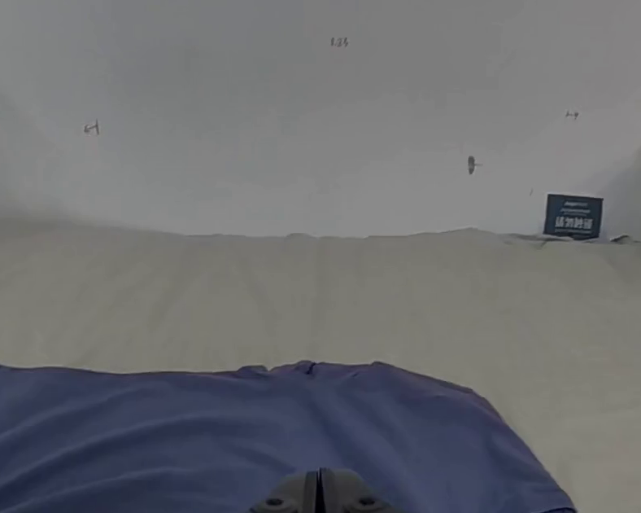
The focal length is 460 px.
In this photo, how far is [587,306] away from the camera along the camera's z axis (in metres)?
0.67

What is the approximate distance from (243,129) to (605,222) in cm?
100.9

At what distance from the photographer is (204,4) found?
101.1 centimetres

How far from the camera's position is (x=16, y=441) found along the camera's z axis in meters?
0.34

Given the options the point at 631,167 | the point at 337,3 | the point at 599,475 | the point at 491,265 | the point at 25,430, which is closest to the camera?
the point at 599,475

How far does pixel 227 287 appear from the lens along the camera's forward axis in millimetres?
745

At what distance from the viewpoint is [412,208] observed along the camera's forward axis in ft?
3.77

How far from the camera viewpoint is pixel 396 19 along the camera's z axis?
101.5 cm

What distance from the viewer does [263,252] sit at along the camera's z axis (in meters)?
0.92

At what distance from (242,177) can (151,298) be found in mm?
528

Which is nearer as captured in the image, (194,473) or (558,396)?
(194,473)

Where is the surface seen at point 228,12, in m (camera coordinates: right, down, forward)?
(-0.223, -0.593, 1.017)

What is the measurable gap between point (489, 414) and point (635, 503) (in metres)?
0.16

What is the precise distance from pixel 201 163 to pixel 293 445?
0.89 meters

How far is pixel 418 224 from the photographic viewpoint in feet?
3.80

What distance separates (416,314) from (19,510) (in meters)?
0.54

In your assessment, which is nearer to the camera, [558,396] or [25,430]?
[25,430]

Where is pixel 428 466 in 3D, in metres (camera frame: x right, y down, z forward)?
(0.089, 0.174, 0.351)

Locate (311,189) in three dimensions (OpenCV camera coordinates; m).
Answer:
(-0.023, -0.166, 1.140)

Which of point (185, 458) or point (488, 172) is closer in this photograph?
point (185, 458)

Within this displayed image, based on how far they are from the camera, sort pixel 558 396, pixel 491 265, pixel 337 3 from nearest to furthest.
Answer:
pixel 558 396, pixel 491 265, pixel 337 3

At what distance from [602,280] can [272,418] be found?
694 millimetres

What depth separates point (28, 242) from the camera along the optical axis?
3.152ft
